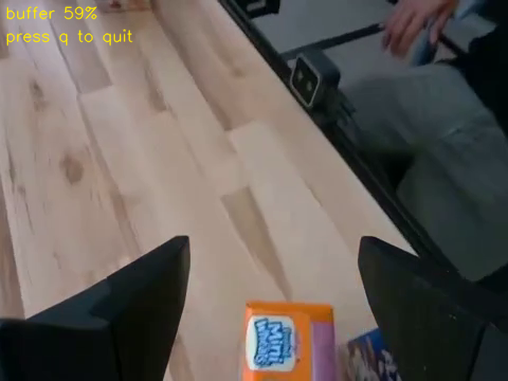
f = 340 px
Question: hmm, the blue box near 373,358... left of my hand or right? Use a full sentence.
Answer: To bring the tool in line with the blue box near 373,358, nudge it right.

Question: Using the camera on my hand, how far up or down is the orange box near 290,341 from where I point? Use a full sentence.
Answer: Measured in the wrist cam image, the orange box near 290,341's vertical distance from the end effector's aim line is 0.057 meters down.

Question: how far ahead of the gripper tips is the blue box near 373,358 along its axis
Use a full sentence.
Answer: Only counting the approach direction, the blue box near 373,358 is forward of the fingertip plane by 0.062 meters.

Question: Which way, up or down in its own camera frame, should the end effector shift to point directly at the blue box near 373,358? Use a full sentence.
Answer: For the fingers to point right at the blue box near 373,358, the wrist-cam view says move down.

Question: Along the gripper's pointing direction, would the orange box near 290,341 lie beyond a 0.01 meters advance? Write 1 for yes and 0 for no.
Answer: 1

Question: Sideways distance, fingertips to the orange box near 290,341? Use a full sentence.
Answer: The lateral shift required before the jaws line up with the orange box near 290,341 is 0.009 meters to the right.

